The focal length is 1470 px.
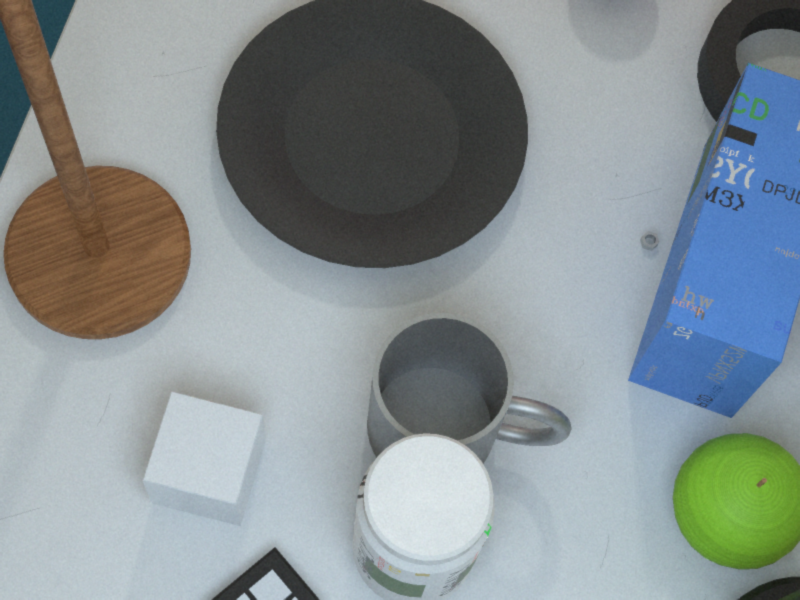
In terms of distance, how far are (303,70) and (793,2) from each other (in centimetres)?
31.1

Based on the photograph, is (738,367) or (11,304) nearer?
(738,367)

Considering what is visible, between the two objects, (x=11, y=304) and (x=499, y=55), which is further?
(x=499, y=55)

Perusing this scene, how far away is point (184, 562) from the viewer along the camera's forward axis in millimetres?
796

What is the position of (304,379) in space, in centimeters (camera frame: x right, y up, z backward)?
(-5.5, -4.5, -83.9)

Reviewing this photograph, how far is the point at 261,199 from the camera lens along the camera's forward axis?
863mm

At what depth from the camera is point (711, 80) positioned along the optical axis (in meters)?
0.900

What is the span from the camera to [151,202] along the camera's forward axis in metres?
0.859

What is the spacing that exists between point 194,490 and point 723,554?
27.9cm

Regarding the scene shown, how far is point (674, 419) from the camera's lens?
84.2 centimetres

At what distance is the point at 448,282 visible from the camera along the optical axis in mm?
866

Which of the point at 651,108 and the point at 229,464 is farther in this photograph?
the point at 651,108

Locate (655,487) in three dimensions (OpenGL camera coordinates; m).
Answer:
(0.144, -0.106, -0.826)

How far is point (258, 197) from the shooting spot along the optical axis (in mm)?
863

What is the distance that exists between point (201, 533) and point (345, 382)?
4.63 inches

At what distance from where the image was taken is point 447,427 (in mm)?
829

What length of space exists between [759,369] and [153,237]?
34.9 centimetres

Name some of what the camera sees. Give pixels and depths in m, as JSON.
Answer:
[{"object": "plate", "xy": [372, 131], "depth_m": 0.895}, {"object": "box", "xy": [732, 256], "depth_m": 0.772}]
